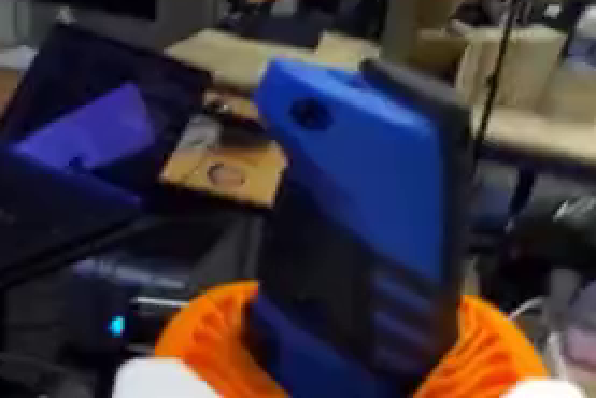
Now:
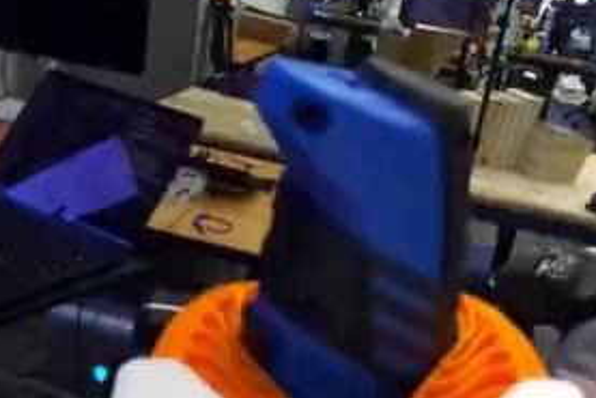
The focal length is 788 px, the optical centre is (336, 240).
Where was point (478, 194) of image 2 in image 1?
[498, 139]
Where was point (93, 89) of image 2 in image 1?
[101, 43]
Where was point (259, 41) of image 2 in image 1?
out of view
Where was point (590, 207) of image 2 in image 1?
out of view
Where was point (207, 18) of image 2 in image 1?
out of view
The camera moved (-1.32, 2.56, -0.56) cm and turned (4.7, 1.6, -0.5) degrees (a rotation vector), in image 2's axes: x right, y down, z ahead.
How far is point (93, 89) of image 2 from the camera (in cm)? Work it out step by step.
Same point in image 1: (101, 43)
Lens distortion: small
With the camera's turn undone = (101, 43) rotated by (-4.7, -1.6, 0.5) degrees = (83, 107)
Parallax in y = 107 - 89 = 18 px
Pixels from centre = 107 - 240 = -133 px
Depth = (focal length · move down - pixels from centre · move ahead) / parallax = (788 · 2.56 - (-133) · (-0.56)) / 18 = (2017.28 - 74.48) / 18 = 1942.8 / 18 = 107.9 cm
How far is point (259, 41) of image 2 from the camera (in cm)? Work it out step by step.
Same point in image 1: out of view, so can't triangulate
Estimated depth ≈ 372.4 cm
